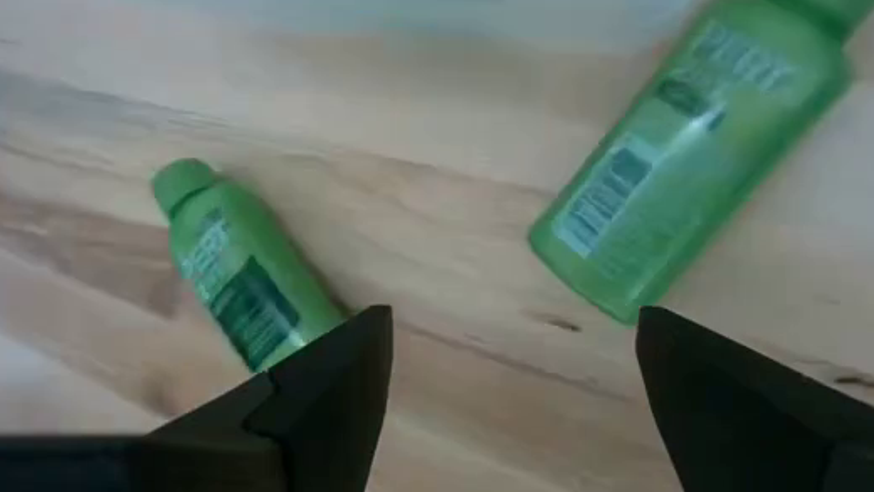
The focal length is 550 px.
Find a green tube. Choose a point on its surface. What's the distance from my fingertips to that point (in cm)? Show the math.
Where the fingertips would meet: pixel (517, 328), depth ≈ 10.9 cm
Green tube: pixel (237, 259), depth ≈ 18.5 cm
Ahead = object depth - fingertip depth = 18.5 - 10.9 = 7.6 cm
Right of the fingertips ≈ -8.8 cm
Down from the fingertips ≈ -1.0 cm
Straight-line distance = √(ahead² + right² + down²) = √(7.6² + (-8.8)² + (-1.0)²) = 11.7 cm
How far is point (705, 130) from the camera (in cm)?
12.6
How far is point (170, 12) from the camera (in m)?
0.224
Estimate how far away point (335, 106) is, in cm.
19.6
